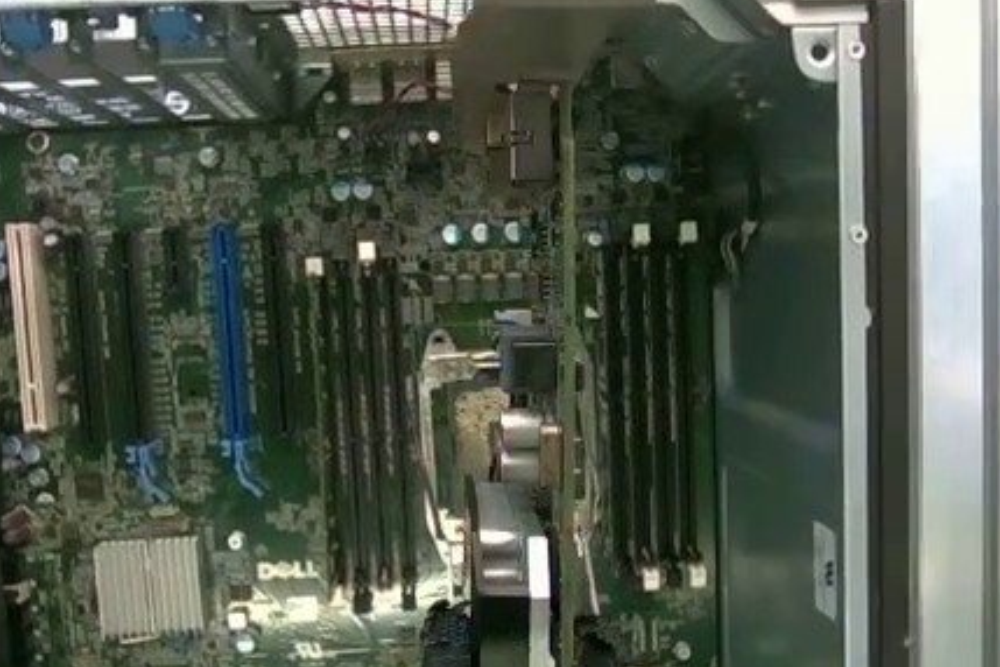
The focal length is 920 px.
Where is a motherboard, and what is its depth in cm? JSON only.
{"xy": [250, 336], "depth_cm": 39.2}
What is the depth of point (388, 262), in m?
0.384
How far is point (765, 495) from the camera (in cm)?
34.5
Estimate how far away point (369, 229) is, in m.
0.391
